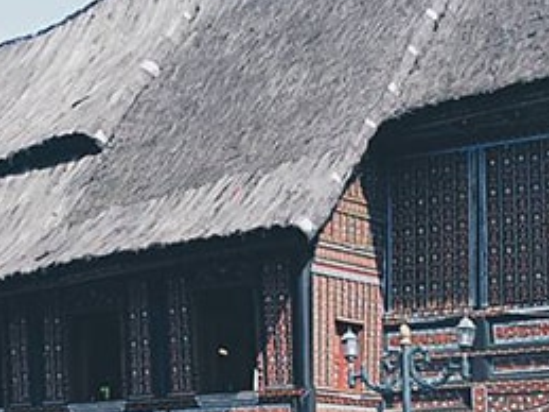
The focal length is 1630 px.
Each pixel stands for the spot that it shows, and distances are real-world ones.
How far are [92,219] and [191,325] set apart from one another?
2681 millimetres

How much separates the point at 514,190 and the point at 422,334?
2.55m

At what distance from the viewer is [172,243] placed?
23.6 meters

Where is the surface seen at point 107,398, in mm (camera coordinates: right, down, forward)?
(-2693, 3085, 26116)

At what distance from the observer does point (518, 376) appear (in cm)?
2353

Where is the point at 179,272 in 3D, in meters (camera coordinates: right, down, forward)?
(-1.45, 1.02, 24.79)

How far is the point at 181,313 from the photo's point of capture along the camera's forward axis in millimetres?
24710

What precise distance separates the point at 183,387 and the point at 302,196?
3.83 meters

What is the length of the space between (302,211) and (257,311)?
7.44ft

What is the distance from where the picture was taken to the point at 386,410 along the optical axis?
2475cm

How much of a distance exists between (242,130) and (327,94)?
1538mm

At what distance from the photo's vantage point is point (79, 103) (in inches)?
1184

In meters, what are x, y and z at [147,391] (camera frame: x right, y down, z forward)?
(-1.95, 2.84, 24.94)

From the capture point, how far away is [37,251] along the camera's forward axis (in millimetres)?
25973

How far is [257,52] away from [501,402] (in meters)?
7.73

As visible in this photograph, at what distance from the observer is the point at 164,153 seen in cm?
2644

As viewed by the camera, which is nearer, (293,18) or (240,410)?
(240,410)

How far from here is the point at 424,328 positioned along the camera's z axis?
966 inches

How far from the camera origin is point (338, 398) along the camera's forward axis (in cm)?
2375
